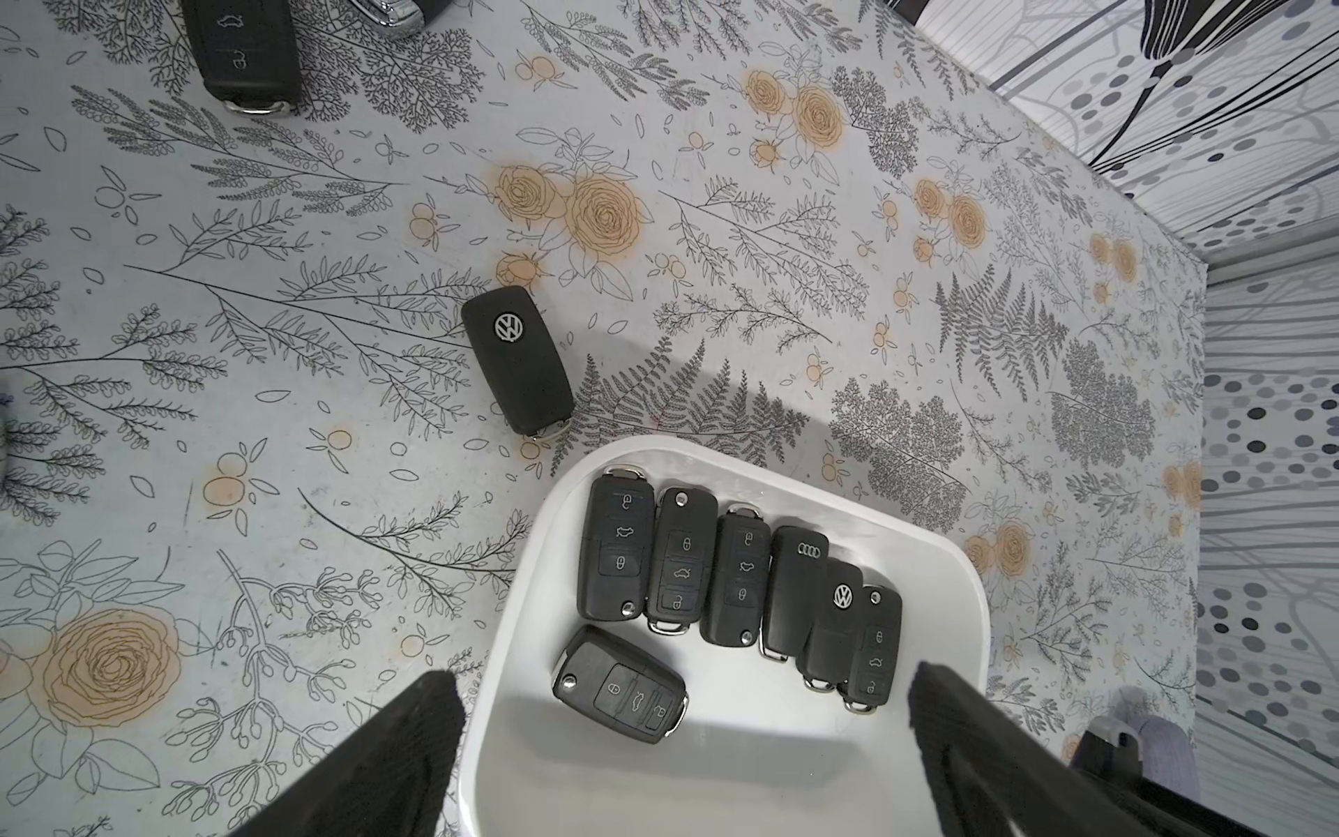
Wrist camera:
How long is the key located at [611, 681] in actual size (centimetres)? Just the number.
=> 6.9
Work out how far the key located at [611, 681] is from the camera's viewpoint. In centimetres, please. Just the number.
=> 22.2
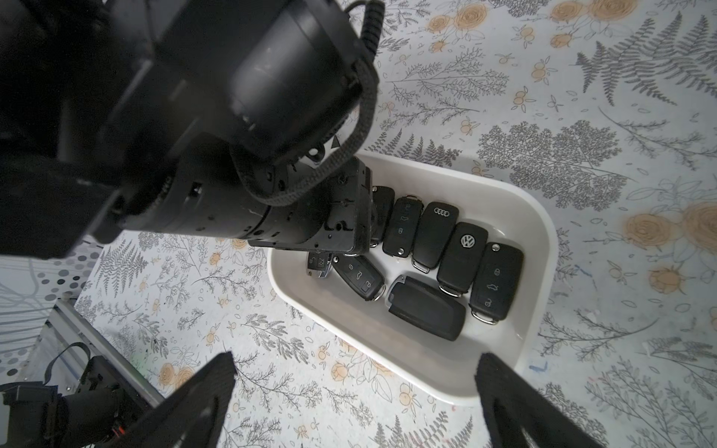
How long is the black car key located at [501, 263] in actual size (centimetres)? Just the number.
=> 7.0
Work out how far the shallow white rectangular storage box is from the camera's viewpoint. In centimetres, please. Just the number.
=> 23.0
